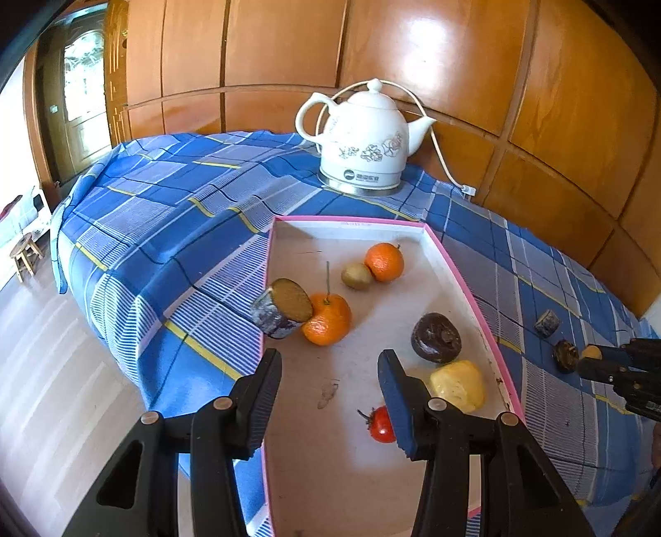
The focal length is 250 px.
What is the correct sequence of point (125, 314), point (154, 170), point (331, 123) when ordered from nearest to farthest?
1. point (125, 314)
2. point (331, 123)
3. point (154, 170)

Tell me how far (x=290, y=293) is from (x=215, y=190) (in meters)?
0.273

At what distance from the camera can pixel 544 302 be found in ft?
0.930

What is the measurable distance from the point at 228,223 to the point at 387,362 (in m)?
0.250

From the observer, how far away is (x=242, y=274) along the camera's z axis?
9.78 inches

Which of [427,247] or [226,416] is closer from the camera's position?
[226,416]

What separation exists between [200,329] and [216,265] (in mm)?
83

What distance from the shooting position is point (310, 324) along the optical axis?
0.597 feet

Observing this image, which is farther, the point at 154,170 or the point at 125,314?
the point at 154,170

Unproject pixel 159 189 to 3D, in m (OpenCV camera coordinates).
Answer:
(-0.322, -0.188, 0.378)

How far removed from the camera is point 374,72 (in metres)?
0.394

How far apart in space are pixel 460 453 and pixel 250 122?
31.84 inches

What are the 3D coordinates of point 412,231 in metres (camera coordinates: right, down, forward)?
(0.104, -0.070, 0.298)

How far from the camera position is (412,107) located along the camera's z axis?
422mm

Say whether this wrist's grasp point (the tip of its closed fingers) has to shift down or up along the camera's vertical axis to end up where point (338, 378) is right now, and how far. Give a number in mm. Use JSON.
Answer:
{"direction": "down", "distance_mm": 33}

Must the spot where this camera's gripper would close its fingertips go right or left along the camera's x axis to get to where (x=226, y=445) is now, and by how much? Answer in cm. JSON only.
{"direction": "left", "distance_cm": 2.9}

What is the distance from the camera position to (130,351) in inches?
7.02

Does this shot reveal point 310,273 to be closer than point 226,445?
No

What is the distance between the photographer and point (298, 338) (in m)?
0.202

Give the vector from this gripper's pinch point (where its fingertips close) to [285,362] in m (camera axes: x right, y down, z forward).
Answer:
(-0.033, 0.022, 0.055)

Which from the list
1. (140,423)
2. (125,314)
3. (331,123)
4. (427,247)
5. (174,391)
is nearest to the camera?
(140,423)

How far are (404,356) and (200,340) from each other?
0.170m

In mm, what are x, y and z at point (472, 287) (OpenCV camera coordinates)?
(176, -1, 274)

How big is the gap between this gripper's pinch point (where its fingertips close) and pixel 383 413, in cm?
5.9

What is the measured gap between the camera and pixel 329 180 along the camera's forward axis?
1.325 feet

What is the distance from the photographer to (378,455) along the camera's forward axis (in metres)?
0.144

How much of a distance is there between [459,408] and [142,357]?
0.259 m
